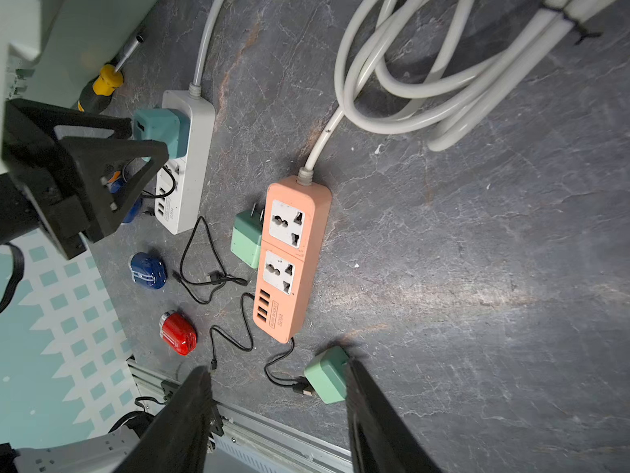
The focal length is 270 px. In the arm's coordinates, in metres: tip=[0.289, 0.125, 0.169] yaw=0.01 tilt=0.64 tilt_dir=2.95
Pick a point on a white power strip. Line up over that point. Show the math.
White power strip: pixel (178, 207)
Spot straight below the gripper: (396, 243)
Offset right in the image ≈ -0.246 m
Offset up in the image ≈ -0.004 m
Image right, in the arm's axes = (cos(yaw), sin(yaw)) = (cos(0.01), sin(0.01)) = (1.000, 0.010)
Image up, in the arm's axes = (-sin(yaw), cos(yaw)) = (-0.010, 1.000)
Move = offset right · image right + offset up · image up = -0.246 · (1.000, 0.010) + (-0.004) · (-0.010, 1.000) = (-0.246, -0.006) m
New position = tip + move = (0.289, 0.125) + (-0.246, -0.006) = (0.043, 0.119) m
Distance to move = √((-0.246)² + (-0.006)²) = 0.246 m
Lined up to begin with (within 0.02 m)? 0.246 ≥ 0.02, so no
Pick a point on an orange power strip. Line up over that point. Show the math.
Orange power strip: pixel (296, 204)
Spot straight below the gripper: (396, 243)
Offset right in the image ≈ -0.076 m
Offset up in the image ≈ 0.026 m
Image right, in the arm's axes = (cos(yaw), sin(yaw)) = (cos(0.01), sin(0.01)) = (1.000, 0.010)
Image up, in the arm's axes = (-sin(yaw), cos(yaw)) = (-0.010, 1.000)
Move = offset right · image right + offset up · image up = -0.076 · (1.000, 0.010) + 0.026 · (-0.010, 1.000) = (-0.076, 0.025) m
New position = tip + move = (0.289, 0.125) + (-0.076, 0.025) = (0.213, 0.150) m
Distance to move = √((-0.076)² + 0.025²) = 0.080 m
Lined up to begin with (within 0.02 m)? 0.080 ≥ 0.02, so no
